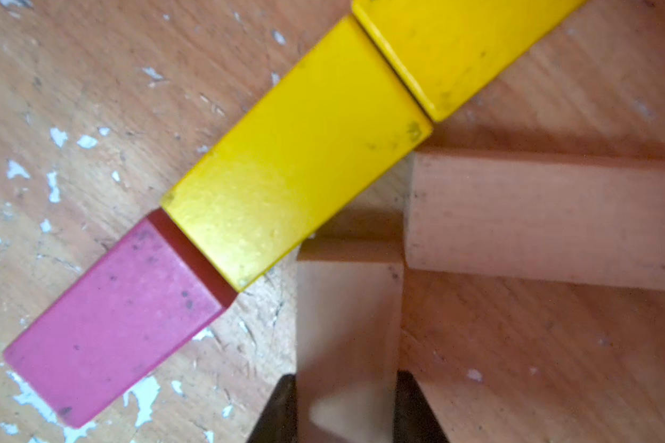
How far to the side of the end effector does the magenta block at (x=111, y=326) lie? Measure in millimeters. left 60
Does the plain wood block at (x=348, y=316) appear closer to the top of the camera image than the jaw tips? yes
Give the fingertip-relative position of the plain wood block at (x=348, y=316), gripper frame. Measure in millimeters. left 1, up 26, forward 0
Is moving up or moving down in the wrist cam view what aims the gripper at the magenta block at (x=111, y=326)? up
